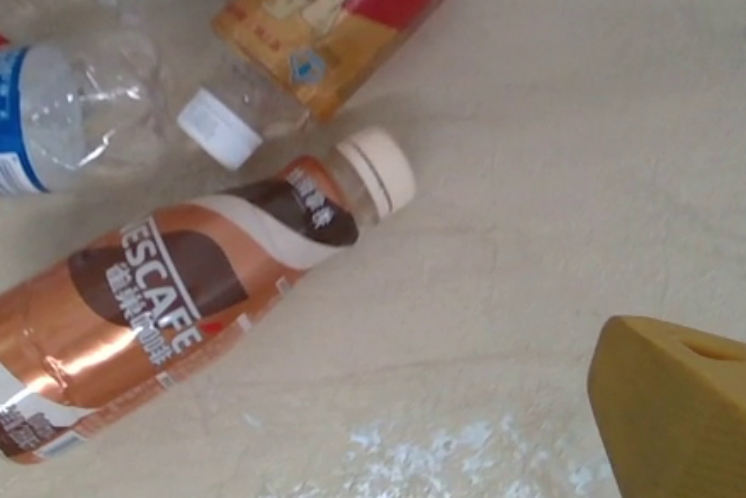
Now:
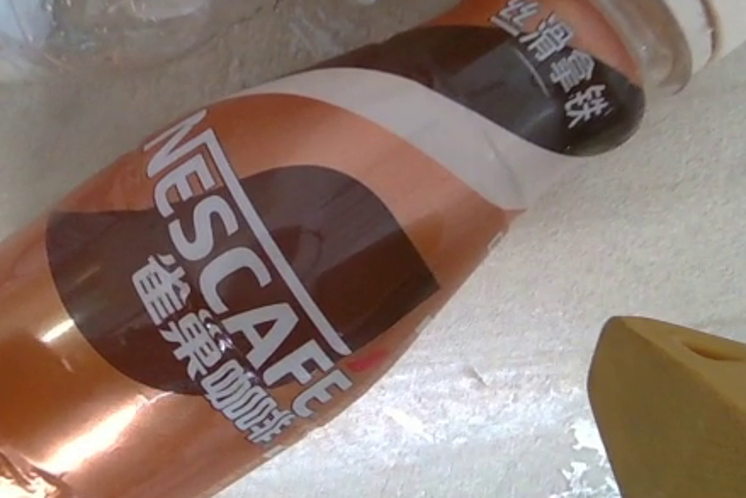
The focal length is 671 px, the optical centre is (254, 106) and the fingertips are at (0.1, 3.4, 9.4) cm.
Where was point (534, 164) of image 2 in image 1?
[303, 248]
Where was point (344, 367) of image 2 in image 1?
[197, 327]
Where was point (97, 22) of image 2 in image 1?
[107, 164]
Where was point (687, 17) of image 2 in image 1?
[373, 189]
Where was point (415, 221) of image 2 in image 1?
[242, 267]
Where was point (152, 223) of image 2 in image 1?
[118, 251]
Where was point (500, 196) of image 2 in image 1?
[286, 261]
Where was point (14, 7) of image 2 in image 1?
[71, 154]
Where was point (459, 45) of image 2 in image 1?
[273, 189]
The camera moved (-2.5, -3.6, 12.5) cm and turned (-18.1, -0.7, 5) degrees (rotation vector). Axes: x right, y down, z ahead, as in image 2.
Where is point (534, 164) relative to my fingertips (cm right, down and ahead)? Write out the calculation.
Match in image 1: (303, 248)
Lens distortion: small
Corrected for the turn = (303, 248) rotated by (18.1, 0.7, -5) degrees = (313, 29)
Disparity in x = 313 − 534 = -221 px
Pixels from centre = 313 − 254 = 59 px
Depth = (focal length × move right − pixels from centre × move ahead) ÷ disparity = (671 × (-2.5) − 59 × 12.5) ÷ (-221) = (-1677.5 − 737.5) ÷ (-221) = -2415 ÷ (-221) = 10.9 cm
Right of the camera = (x − centre x) × depth ÷ focal length = (534 − 254) × 10.9 ÷ 671 = 4.5 cm
Down from the camera = (y − centre y) × depth ÷ focal length = (164 − 106) × 10.9 ÷ 671 = 0.9 cm
Offset = (right, down, depth) − fingertips = (4.5, 0.9, 10.9) − (0.1, 3.4, 9.4) = (4.4, -2.5, 1.5) cm
Would closing now pinch that exact spot? no
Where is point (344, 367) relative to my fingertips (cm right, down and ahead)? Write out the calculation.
Match in image 1: (197, 327)
Lens distortion: small
Corrected for the turn = (197, 327) rotated by (18.1, 0.7, -5) degrees = (217, 111)
Disparity in y = 111 − 367 = -256 px
Pixels from centre = 111 − 106 = 5 px
Depth = (focal length × move down − pixels from centre × move ahead) ÷ disparity = (671 × (-3.6) − 5 × 12.5) ÷ (-256) = (-2415.6 − 62.5) ÷ (-256) = -2478.1 ÷ (-256) = 9.7 cm
Right of the camera = (x − centre x) × depth ÷ focal length = (344 − 254) × 9.7 ÷ 671 = 1.3 cm
Down from the camera = (y − centre y) × depth ÷ focal length = (367 − 106) × 9.7 ÷ 671 = 3.8 cm
Offset = (right, down, depth) − fingertips = (1.3, 3.8, 9.7) − (0.1, 3.4, 9.4) = (1.2, 0.4, 0.3) cm
Would closing now pinch that exact spot? yes
